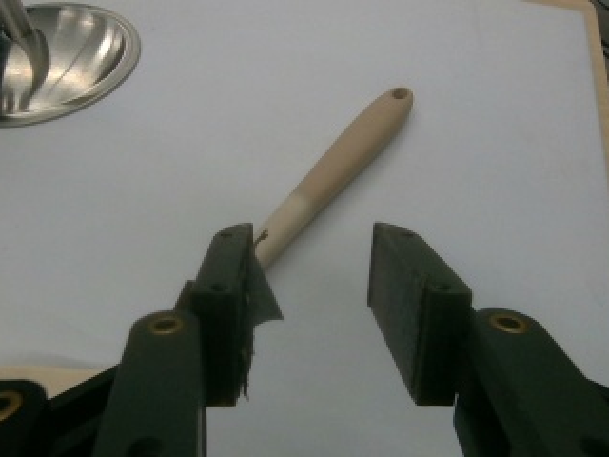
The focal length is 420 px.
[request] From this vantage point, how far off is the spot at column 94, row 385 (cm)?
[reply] 6.2 cm.
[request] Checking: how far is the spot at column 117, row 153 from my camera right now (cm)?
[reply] 23.7 cm.
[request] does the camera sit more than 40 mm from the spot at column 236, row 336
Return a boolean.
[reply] True
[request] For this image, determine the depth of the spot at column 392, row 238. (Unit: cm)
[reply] 9.3 cm.
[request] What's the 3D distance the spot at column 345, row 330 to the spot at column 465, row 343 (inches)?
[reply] 4.4 in.
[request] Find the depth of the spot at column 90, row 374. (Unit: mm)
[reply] 157 mm.
